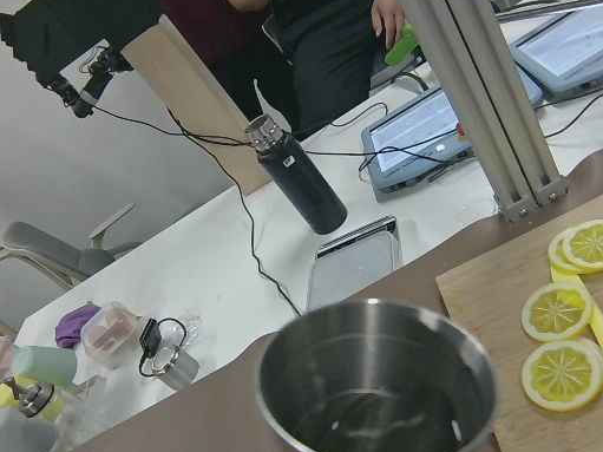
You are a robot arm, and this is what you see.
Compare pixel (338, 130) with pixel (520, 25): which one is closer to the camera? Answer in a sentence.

It's pixel (520, 25).

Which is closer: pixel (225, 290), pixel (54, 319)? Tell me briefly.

Closer: pixel (225, 290)

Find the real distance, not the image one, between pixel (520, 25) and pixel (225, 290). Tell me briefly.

765 millimeters

